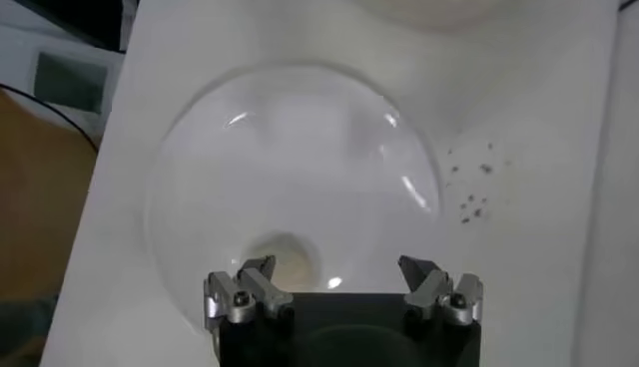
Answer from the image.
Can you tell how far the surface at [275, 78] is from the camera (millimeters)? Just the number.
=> 361
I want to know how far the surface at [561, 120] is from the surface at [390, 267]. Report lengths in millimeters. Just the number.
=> 290
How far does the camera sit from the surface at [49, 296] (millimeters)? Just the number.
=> 1025
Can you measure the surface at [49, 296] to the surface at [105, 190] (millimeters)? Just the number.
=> 971
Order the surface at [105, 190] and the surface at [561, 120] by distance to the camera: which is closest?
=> surface at [105, 190]
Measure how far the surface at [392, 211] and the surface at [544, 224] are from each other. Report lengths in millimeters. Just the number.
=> 196
